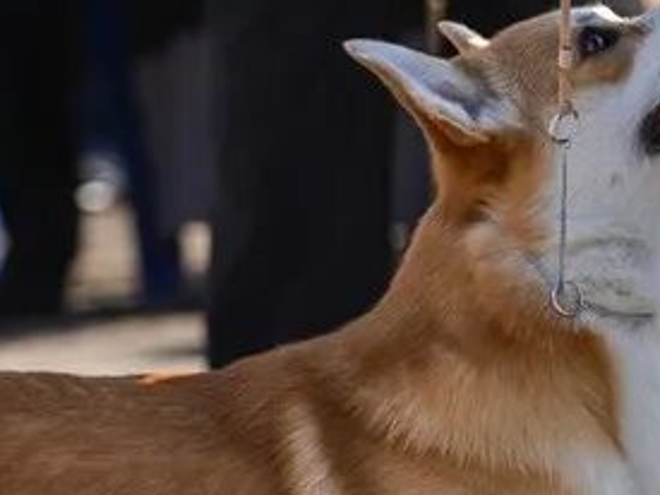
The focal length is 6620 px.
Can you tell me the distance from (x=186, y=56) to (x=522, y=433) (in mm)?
12858

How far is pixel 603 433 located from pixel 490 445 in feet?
0.39

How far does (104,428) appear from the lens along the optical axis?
7.24 meters

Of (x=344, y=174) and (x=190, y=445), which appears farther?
(x=344, y=174)

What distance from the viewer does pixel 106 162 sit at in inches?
1201

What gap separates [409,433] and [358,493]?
8 centimetres

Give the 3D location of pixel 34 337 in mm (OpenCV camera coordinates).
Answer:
(-782, 238, 17529)

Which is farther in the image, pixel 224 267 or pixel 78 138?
pixel 78 138

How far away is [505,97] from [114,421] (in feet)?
1.83

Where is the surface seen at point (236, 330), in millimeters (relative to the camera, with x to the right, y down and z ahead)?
(-133, 117, 9382)

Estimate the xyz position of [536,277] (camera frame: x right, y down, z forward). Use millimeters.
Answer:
(220, 32, 7055)

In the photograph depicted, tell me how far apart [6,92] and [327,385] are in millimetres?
11515

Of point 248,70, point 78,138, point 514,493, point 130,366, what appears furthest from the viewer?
point 78,138

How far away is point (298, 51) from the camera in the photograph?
9.16 meters

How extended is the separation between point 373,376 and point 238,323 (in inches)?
87.2

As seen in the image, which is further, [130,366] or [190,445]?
[130,366]

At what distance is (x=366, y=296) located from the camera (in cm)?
932

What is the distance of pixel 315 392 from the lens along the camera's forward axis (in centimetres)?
722

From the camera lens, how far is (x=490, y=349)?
705 cm

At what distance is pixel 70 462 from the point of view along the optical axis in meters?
7.19

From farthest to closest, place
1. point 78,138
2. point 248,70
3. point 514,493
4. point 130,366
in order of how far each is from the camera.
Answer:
point 78,138 > point 130,366 > point 248,70 > point 514,493

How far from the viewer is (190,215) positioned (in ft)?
63.9

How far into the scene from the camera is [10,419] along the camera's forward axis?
7275mm
